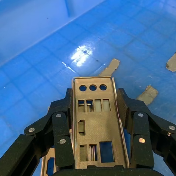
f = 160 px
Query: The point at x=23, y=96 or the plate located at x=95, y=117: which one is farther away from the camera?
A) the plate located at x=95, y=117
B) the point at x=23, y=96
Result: B
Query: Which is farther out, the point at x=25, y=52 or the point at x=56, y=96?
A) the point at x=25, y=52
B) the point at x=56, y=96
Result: A
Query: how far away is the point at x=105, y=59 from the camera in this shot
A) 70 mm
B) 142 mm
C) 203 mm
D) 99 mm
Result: C
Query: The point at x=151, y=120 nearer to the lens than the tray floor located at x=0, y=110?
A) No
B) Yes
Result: B
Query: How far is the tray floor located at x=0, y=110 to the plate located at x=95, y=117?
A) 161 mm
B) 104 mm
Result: B
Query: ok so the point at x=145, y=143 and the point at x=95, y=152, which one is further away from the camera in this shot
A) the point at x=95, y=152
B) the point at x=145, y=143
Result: A
